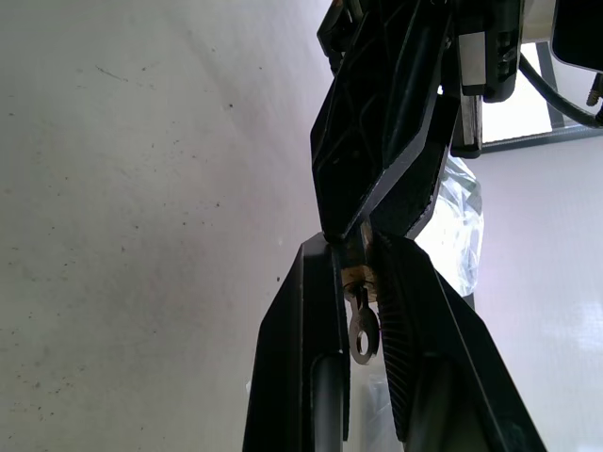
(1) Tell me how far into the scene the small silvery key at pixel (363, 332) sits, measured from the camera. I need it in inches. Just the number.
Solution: 3.4
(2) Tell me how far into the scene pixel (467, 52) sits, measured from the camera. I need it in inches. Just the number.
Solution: 4.0
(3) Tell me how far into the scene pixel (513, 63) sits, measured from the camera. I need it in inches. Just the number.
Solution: 3.9
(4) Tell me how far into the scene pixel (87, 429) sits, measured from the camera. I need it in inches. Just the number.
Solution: 5.0
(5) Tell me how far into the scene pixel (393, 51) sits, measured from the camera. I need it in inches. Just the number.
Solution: 3.5
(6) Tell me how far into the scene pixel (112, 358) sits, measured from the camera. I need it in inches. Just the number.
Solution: 5.5
